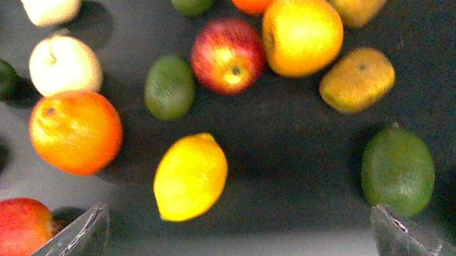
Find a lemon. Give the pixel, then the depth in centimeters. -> [190, 176], 29.9 cm
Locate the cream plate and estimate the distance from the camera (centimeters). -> There isn't a cream plate in this view.
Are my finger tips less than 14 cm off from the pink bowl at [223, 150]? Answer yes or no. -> No pink bowl in view, so I can't say.
